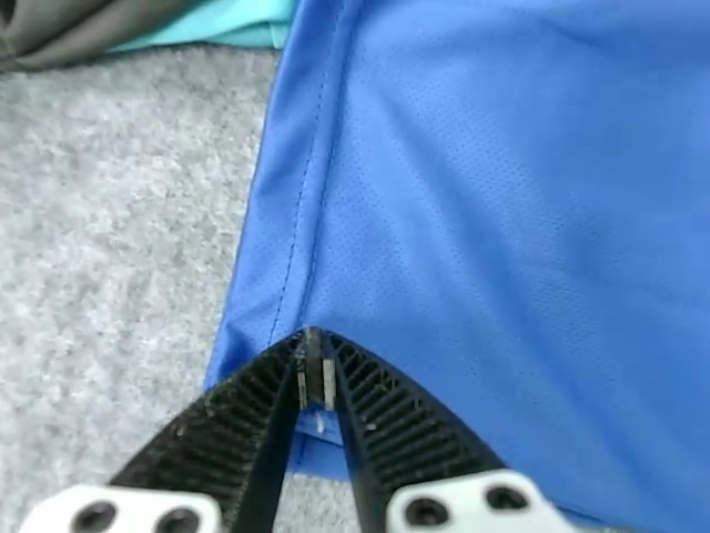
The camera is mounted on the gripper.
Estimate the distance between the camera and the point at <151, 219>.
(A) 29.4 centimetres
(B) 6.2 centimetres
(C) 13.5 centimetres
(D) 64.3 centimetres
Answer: C
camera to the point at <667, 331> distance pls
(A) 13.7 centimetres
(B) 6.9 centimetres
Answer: A
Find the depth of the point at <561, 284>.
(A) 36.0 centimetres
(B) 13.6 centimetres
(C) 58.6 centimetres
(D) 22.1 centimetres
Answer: B
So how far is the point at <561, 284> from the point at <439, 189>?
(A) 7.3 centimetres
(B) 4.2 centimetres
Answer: B
